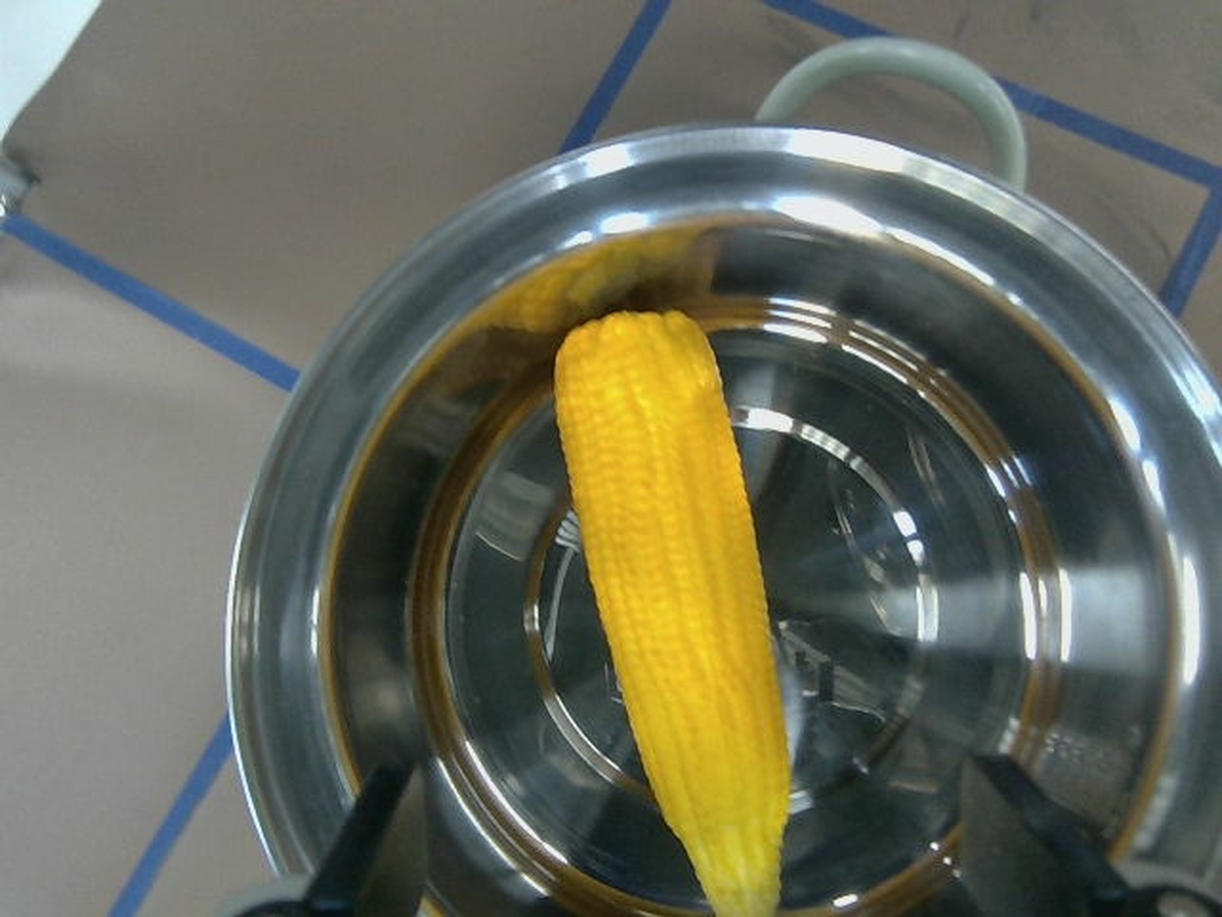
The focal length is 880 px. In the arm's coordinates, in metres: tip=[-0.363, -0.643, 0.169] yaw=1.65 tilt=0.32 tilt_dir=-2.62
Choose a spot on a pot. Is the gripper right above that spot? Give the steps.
Pot: pixel (978, 421)
Spot straight below the gripper: (704, 729)
Gap right in the image: about 0.080 m
Gap up in the image: about 0.084 m
Image right, in the arm's axes = (cos(yaw), sin(yaw)) = (cos(1.65), sin(1.65)) = (-0.079, 0.997)
Image up, in the arm's axes = (-sin(yaw), cos(yaw)) = (-0.997, -0.079)
Move = gap right * image right + gap up * image up = 0.080 * (-0.079, 0.997) + 0.084 * (-0.997, -0.079) = (-0.090, 0.073) m
New position = tip + move = (-0.363, -0.643) + (-0.090, 0.073) = (-0.453, -0.570) m
Distance to move = sqrt((-0.090)^2 + 0.073^2) = 0.116 m
Lined up (within 0.02 m)? 0.116 >= 0.02, so no
